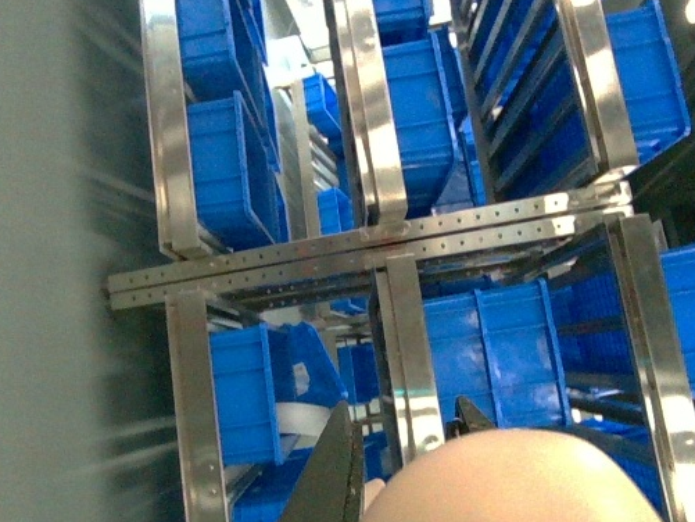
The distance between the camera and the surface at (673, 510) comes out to 1.16 metres.
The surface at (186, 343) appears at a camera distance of 1.44 metres.
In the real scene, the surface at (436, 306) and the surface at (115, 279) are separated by 0.94 metres, point to point.
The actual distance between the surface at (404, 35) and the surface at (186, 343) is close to 1.04 metres.
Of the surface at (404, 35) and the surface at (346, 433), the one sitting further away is the surface at (404, 35).
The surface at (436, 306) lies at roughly 1.38 metres from the camera.
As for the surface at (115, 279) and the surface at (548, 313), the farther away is the surface at (115, 279).
